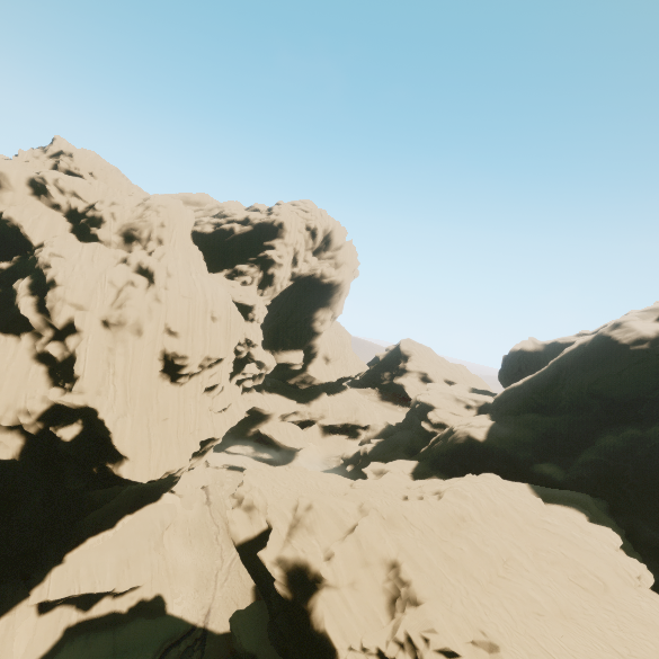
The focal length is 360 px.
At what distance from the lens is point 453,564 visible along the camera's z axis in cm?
2350

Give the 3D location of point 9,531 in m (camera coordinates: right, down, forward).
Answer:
(-27.27, 17.22, 30.63)

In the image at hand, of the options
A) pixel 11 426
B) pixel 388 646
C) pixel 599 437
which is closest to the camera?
pixel 388 646

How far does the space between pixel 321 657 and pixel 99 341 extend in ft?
107

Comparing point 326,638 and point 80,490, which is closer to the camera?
point 326,638

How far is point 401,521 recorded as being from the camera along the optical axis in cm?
2641

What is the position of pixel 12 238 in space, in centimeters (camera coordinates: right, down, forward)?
(-3828, -1101, 4419)

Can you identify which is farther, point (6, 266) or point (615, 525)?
point (6, 266)

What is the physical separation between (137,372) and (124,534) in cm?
2165

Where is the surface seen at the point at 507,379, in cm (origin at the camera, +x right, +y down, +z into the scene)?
(3801, 1061, 7635)

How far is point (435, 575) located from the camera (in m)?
22.4

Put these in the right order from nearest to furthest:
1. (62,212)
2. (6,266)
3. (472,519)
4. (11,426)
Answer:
1. (472,519)
2. (11,426)
3. (6,266)
4. (62,212)

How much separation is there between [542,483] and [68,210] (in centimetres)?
6703

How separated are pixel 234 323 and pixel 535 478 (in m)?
39.6

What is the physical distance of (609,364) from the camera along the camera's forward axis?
41.2 metres

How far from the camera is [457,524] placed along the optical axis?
2722 cm

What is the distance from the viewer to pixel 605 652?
1869cm

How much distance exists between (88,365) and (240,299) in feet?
74.1

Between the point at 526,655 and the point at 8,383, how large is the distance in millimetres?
42674

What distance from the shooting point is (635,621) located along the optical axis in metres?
21.0

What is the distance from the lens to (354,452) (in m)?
64.4

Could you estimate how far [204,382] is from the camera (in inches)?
1735

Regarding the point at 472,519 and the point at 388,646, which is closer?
the point at 388,646
